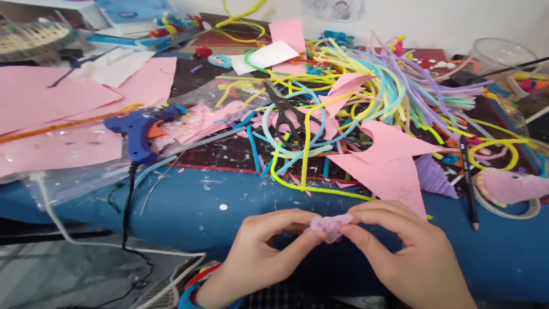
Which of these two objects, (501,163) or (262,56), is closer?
(501,163)

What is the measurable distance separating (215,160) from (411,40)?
2.103 feet

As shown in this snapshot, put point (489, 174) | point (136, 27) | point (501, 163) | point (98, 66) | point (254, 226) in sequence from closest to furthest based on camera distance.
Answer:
point (254, 226)
point (489, 174)
point (501, 163)
point (98, 66)
point (136, 27)

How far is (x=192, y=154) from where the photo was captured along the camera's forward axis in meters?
0.322

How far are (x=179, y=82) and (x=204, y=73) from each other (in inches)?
2.01

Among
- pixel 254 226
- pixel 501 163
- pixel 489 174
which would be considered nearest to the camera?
pixel 254 226

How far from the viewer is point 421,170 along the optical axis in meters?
0.282

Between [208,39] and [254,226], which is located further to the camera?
[208,39]

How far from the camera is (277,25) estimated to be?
0.433 meters

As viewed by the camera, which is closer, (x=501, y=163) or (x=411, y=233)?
(x=411, y=233)

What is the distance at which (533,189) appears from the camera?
0.724ft

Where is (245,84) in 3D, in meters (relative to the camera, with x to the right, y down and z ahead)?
(-0.053, -0.174, 0.383)

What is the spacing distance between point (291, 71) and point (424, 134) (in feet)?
0.988

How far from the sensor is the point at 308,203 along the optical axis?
0.902ft

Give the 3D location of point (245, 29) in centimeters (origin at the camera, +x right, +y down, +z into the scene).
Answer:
(-7.5, -42.9, 51.5)

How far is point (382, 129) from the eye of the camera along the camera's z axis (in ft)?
0.980

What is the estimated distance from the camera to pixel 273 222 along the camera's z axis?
19.3cm

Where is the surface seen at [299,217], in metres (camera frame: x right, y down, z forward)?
(0.023, 0.075, 0.194)

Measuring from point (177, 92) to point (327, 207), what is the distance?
366mm

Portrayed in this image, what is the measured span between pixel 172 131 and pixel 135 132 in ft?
0.147

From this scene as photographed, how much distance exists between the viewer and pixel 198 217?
28.8 cm

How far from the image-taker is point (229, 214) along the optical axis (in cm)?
28.5

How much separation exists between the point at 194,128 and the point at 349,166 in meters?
0.242
